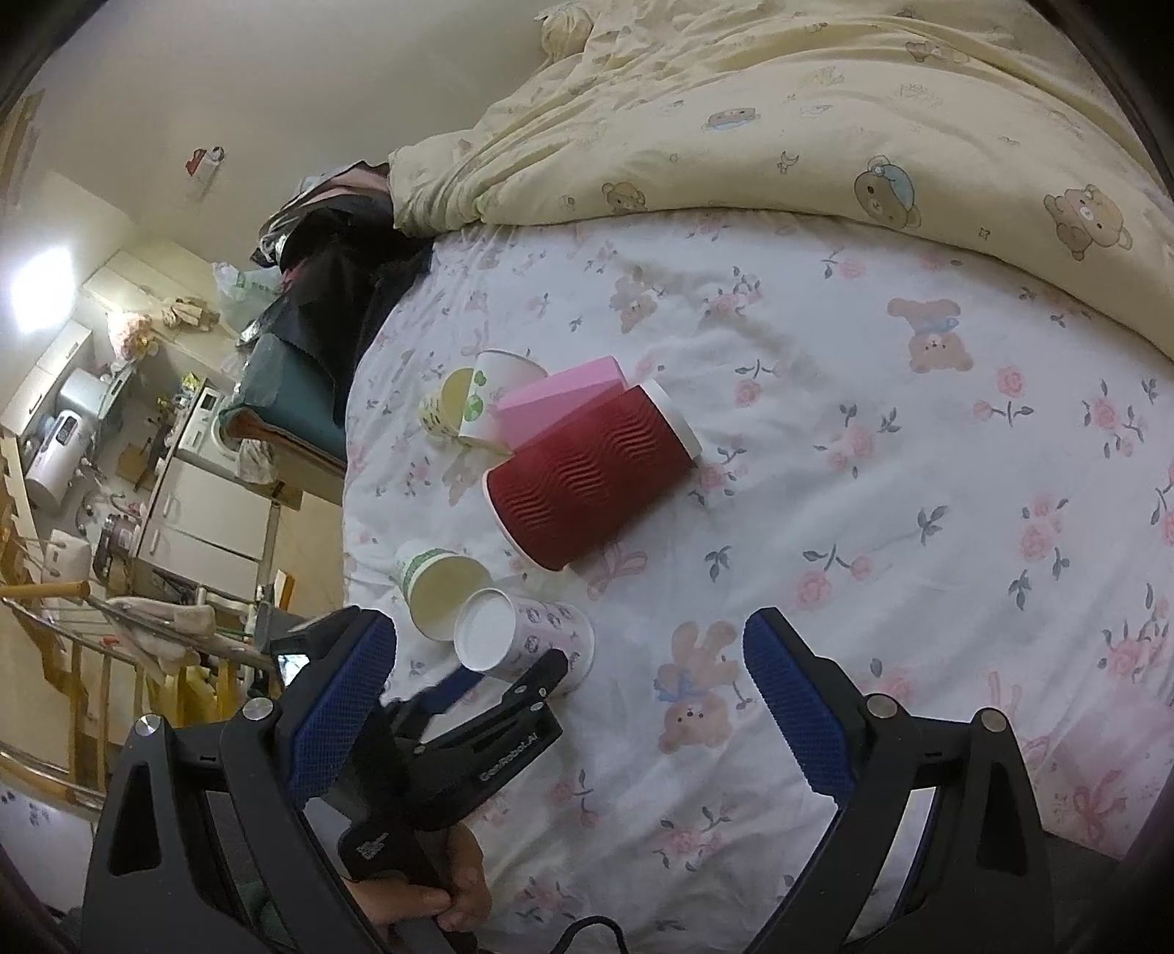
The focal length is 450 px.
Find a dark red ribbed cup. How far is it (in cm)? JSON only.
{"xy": [569, 492], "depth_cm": 27.3}
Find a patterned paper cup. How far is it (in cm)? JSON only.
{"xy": [503, 630], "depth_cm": 25.4}
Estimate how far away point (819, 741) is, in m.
0.069
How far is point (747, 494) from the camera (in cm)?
26.4
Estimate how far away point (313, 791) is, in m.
0.062
